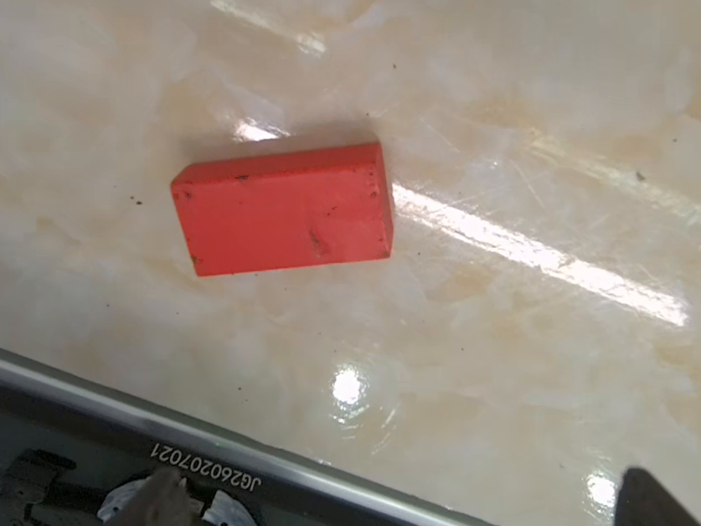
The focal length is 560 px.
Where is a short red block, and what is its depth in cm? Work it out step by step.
Position in the image: (286, 210)
Endpoints: (180, 223), (389, 199)
Size in the image = sqrt((389 - 180)**2 + (223 - 199)**2) = 210 px
Actual size ~ 6.2 cm
Depth = focal length * actual size / size in the image = 560 * 6.2 / 210 = 16.5 cm
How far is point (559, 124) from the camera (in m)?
0.16
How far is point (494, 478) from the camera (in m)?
0.22
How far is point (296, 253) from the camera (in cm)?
16.8
